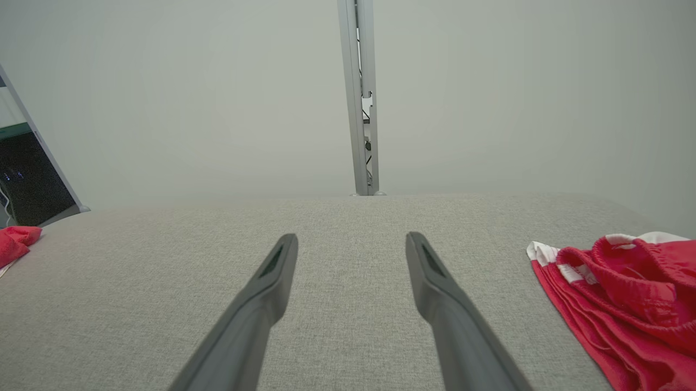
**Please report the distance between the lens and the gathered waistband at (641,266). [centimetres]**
around 19.8 centimetres

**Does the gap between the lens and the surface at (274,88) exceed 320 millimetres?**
yes

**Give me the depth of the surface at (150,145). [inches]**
around 29.9 inches

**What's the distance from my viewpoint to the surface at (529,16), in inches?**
around 20.4 inches

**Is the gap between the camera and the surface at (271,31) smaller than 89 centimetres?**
yes

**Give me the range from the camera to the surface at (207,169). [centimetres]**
around 77.5 centimetres

